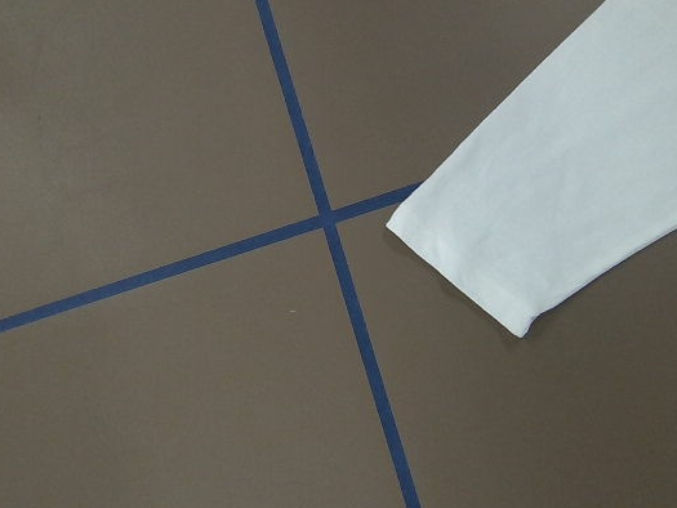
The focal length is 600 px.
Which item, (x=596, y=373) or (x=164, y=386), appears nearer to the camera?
(x=596, y=373)

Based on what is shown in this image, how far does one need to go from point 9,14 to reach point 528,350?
1.667 feet

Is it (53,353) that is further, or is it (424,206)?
(53,353)

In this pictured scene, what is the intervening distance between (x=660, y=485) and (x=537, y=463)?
0.266ft

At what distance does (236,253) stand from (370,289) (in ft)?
0.355

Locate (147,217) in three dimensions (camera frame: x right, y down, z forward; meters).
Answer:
(-0.152, -0.029, 0.479)

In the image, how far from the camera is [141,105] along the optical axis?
0.489 meters

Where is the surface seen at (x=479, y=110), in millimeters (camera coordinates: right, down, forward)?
(104, -106, 446)

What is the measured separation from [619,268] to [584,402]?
0.317 ft

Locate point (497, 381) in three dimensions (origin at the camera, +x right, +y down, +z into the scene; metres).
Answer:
(0.113, 0.090, 0.425)

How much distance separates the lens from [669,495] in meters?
0.400

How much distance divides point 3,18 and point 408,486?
1.673 feet

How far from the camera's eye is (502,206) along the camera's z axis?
0.436 metres

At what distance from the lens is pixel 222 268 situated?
0.465m

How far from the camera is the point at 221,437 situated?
45.2 centimetres

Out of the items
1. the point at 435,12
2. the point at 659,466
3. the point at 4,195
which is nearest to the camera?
the point at 659,466

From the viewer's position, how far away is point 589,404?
0.414 meters

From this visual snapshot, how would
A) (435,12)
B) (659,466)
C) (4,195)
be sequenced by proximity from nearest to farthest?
1. (659,466)
2. (435,12)
3. (4,195)

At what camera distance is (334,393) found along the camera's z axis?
1.449 feet

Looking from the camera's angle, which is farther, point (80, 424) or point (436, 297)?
point (80, 424)

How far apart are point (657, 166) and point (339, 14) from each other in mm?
260

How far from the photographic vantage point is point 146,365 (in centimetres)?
46.6

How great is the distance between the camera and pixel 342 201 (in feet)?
1.494
